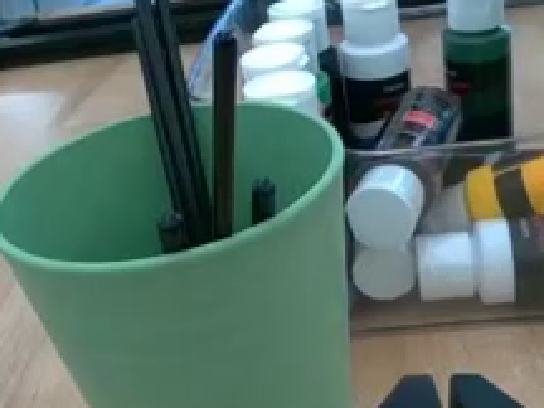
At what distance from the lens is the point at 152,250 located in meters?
0.246

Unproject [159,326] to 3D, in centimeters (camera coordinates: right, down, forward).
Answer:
(-2.4, 2.7, 17.8)

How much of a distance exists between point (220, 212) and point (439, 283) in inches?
4.99

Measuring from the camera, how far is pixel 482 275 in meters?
0.317

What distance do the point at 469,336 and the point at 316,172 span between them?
137 mm

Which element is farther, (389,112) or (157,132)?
(389,112)

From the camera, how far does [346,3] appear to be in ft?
1.281

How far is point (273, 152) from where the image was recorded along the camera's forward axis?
23.1 centimetres

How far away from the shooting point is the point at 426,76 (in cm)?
57.0

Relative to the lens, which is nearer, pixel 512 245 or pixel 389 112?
pixel 512 245

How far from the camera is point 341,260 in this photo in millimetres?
204

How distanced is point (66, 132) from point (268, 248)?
0.442m

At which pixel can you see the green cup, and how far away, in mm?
(202,366), 186 mm

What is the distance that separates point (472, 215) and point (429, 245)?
0.85 inches

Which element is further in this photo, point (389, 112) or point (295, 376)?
point (389, 112)

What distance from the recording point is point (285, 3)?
39.2 centimetres

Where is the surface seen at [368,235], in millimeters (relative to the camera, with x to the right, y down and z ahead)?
(38, 12, 311)

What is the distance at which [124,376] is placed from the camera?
18.9 centimetres
